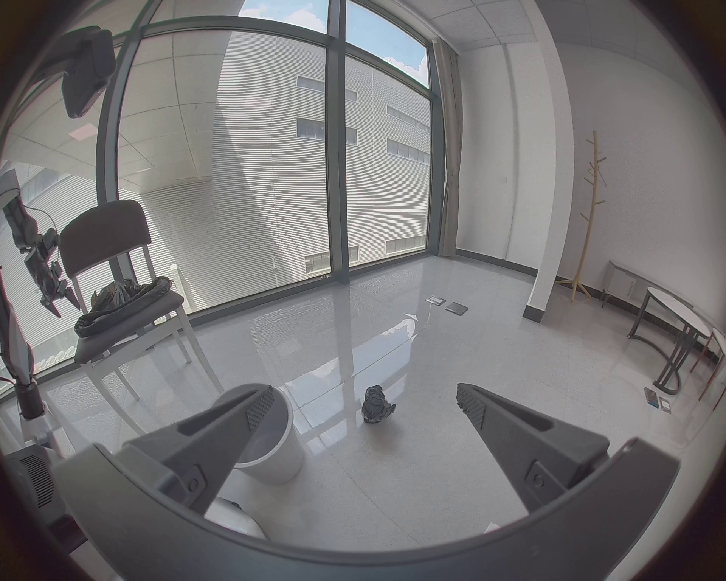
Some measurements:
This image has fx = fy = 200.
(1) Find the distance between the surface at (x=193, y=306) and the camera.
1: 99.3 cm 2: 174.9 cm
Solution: 1
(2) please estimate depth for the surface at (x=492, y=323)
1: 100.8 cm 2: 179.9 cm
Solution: 1
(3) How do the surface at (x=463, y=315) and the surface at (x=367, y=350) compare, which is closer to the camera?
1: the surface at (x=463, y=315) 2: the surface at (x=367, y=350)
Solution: 2
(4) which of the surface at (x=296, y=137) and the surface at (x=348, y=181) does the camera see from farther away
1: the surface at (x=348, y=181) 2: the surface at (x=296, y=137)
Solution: 1
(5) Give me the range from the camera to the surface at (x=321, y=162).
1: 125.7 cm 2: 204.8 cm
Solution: 1
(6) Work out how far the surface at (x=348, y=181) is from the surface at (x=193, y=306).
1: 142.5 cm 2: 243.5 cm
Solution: 1
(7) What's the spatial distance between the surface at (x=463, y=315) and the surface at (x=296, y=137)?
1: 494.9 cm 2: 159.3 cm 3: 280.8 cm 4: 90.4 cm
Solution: 2
